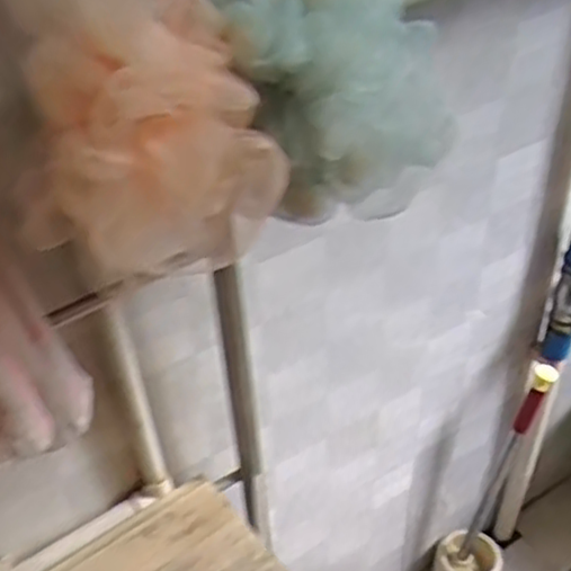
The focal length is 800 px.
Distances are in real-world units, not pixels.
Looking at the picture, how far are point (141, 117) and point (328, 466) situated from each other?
697mm

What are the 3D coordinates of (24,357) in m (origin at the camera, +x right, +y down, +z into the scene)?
(-0.182, 0.050, 0.553)

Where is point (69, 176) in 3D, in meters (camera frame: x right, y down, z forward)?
(-0.111, -0.056, 0.409)

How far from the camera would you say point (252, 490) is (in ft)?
2.737

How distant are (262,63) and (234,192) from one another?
0.260ft

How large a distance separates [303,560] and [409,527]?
24.7cm

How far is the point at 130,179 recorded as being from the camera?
42.4 cm

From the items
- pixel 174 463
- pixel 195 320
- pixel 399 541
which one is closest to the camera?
pixel 195 320

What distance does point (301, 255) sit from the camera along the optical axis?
0.738m

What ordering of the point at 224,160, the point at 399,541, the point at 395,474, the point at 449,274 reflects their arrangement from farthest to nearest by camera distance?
the point at 399,541
the point at 395,474
the point at 449,274
the point at 224,160

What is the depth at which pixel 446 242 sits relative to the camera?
90.7 cm

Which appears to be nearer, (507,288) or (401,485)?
(507,288)

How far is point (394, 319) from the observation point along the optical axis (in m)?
0.940

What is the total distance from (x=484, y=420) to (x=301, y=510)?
1.191 ft

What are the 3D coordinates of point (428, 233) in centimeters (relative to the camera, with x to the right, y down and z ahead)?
(15.5, -5.6, 86.7)

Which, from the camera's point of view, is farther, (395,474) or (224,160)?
(395,474)

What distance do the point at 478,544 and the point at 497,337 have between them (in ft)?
1.554

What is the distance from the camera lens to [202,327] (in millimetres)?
710

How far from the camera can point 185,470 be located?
84.2 cm

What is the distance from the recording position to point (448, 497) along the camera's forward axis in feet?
4.351

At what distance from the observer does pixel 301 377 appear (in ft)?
2.878

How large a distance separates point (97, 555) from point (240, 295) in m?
0.302
